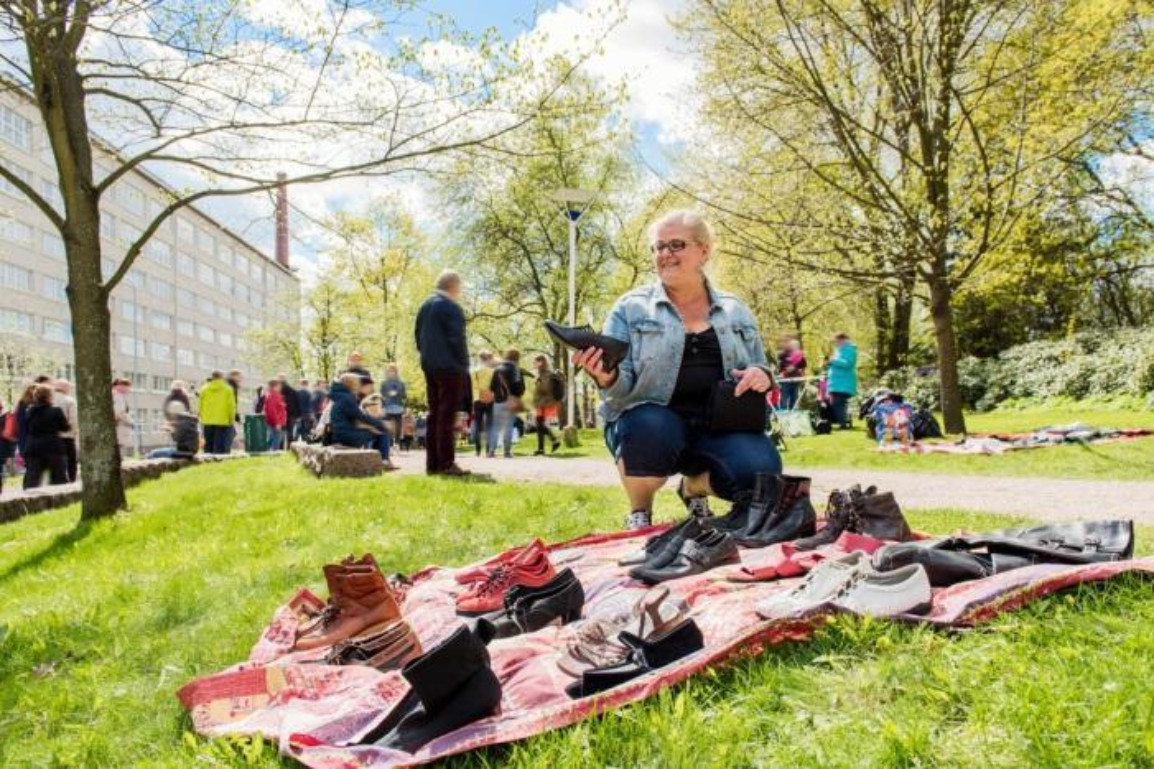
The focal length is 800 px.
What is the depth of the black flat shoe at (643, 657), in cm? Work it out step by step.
Opposite edges: (566, 690), (702, 633)
True size parallel to the image plane ≈ 39.4 cm
Apparent size = sqrt((702 - 566)^2 + (690 - 633)^2) = 147 px
Distance = focal length * true size / apparent size = 800 * 39.4 / 147 = 214.4 cm
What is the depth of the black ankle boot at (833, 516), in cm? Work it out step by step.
Opposite edges: (858, 484), (808, 550)
True size parallel to the image plane ≈ 36.8 cm
Apparent size = sqrt((858 - 808)^2 + (550 - 484)^2) = 83 px
Distance = focal length * true size / apparent size = 800 * 36.8 / 83 = 354.7 cm
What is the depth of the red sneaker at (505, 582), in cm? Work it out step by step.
Opposite edges: (456, 609), (550, 559)
True size parallel to the image plane ≈ 41.1 cm
Apparent size = sqrt((550 - 456)^2 + (609 - 559)^2) = 106 px
Distance = focal length * true size / apparent size = 800 * 41.1 / 106 = 310.2 cm
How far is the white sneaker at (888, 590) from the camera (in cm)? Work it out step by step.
Opposite edges: (833, 604), (931, 585)
True size parallel to the image plane ≈ 28.7 cm
Apparent size = sqrt((931 - 833)^2 + (604 - 585)^2) = 100 px
Distance = focal length * true size / apparent size = 800 * 28.7 / 100 = 229.6 cm
